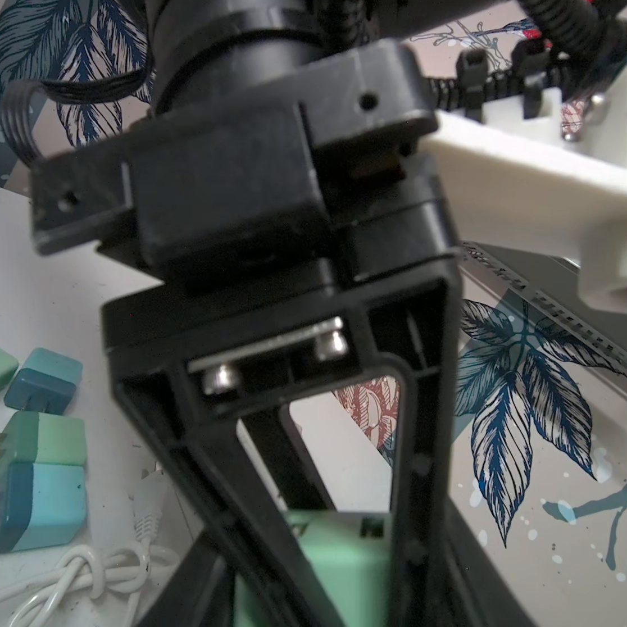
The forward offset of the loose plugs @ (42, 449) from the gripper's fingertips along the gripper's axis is twelve centimetres.
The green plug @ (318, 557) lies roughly two centimetres from the fingertips.
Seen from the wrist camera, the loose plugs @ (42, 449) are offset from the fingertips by twenty centimetres to the left.
